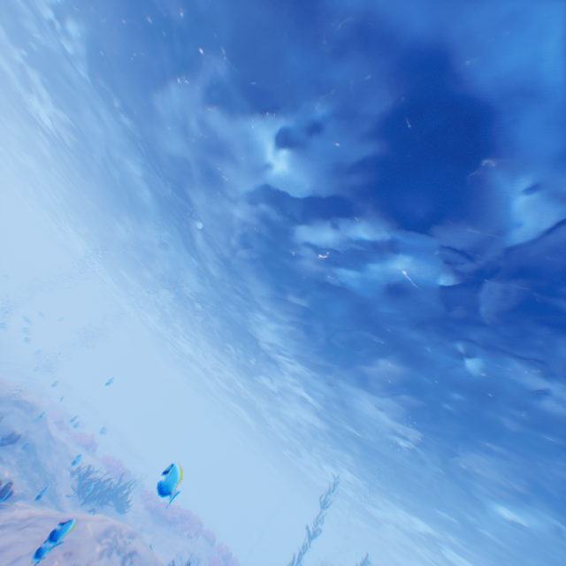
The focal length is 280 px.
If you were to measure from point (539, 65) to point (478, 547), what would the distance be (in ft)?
84.5

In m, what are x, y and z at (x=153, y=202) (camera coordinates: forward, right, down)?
(17.11, -7.83, -4.89)

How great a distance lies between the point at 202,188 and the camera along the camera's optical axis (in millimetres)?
13125

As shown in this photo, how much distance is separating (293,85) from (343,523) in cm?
5543

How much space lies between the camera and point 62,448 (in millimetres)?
13758

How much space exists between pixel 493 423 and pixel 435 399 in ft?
6.45

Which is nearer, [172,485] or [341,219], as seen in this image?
[172,485]

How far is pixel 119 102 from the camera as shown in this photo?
42.8 ft

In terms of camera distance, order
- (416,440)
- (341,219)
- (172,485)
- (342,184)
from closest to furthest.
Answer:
(172,485)
(342,184)
(341,219)
(416,440)

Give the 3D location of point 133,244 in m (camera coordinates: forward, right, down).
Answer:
(24.41, -12.85, -3.32)

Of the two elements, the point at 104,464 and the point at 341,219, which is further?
the point at 104,464

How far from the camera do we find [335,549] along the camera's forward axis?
72.1 meters

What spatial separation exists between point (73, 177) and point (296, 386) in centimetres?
2485

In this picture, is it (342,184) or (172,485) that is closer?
(172,485)

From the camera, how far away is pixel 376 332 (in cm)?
1158

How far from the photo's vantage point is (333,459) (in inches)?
1021

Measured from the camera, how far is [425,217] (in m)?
7.53

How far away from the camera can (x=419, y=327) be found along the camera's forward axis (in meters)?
9.98

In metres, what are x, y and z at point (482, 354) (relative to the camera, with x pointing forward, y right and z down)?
(9.02, 6.36, 2.27)

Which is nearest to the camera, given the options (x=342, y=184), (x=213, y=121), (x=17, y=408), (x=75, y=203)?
(x=342, y=184)

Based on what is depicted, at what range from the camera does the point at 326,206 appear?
9328 mm

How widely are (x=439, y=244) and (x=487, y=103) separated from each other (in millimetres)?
3330

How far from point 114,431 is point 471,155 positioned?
53387 millimetres
